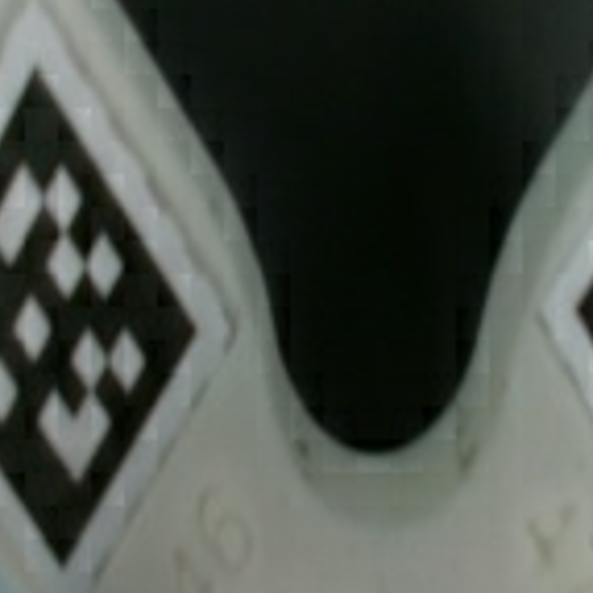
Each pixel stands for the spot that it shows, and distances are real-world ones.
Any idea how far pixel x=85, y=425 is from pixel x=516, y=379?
0.041m

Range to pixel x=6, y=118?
0.060m

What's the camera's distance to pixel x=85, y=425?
0.064m

